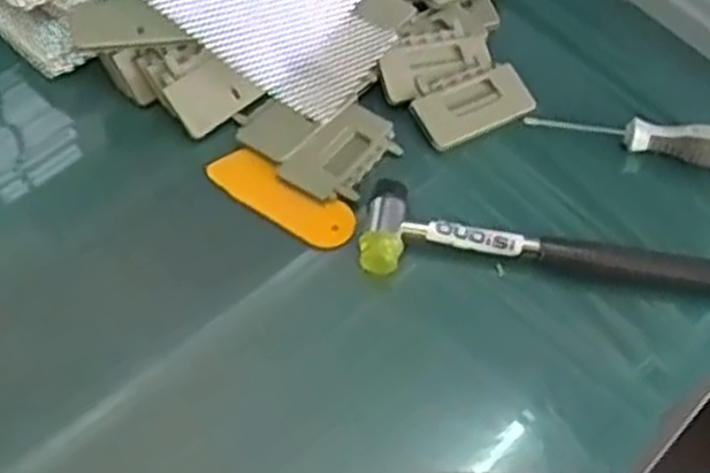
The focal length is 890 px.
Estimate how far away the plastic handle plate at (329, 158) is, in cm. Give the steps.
Edges: (370, 110), (310, 194)
True span ~ 7.1 cm
Apparent span = sqrt((370 - 310)**2 + (194 - 110)**2) = 103 px
Distance from the camera = focal length * true span / apparent span = 890 * 7.1 / 103 = 61.3 cm
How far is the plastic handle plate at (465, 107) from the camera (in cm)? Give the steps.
Edges: (422, 128), (525, 83)
True span ~ 8.0 cm
Apparent span = sqrt((525 - 422)**2 + (128 - 83)**2) = 112 px
Distance from the camera = focal length * true span / apparent span = 890 * 8.0 / 112 = 63.6 cm
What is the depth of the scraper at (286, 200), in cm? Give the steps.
Edges: (213, 161), (351, 238)
True span ~ 10.4 cm
Apparent span = sqrt((351 - 213)**2 + (238 - 161)**2) = 158 px
Distance from the camera = focal length * true span / apparent span = 890 * 10.4 / 158 = 58.6 cm
